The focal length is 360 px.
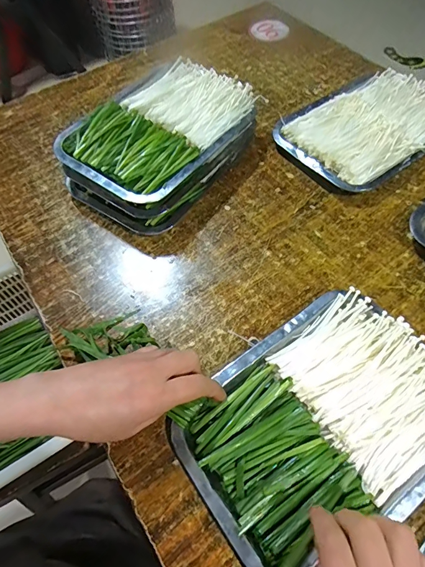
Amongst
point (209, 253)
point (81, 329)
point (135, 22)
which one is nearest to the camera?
point (81, 329)

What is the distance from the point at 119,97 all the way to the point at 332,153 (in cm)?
30.9

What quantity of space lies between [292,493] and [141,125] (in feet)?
1.48

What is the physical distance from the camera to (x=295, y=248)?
44.8 cm

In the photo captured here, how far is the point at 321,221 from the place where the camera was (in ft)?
1.53

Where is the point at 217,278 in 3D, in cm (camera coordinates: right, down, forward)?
(0.6, -0.6, 43.3)

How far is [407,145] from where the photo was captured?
49.0 centimetres

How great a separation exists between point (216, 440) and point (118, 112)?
0.43 metres

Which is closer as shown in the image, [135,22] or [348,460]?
[348,460]

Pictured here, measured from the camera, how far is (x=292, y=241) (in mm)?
453

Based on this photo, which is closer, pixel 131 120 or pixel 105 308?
pixel 105 308

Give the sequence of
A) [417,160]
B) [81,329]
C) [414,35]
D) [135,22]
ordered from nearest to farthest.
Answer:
[81,329], [417,160], [135,22], [414,35]

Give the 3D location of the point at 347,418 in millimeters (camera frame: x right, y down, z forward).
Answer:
(125, 126, 331)

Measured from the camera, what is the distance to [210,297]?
0.42m

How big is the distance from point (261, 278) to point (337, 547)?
265 mm

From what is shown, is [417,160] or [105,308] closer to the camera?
[105,308]

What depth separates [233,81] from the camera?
0.51m

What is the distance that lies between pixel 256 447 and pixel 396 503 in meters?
0.12

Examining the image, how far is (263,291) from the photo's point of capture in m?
0.42

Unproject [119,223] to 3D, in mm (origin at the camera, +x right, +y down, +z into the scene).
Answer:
(-127, -82, 486)

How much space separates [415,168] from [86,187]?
46.0 centimetres

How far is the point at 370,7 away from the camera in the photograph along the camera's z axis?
206.8 centimetres

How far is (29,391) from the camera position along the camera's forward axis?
28.0 cm
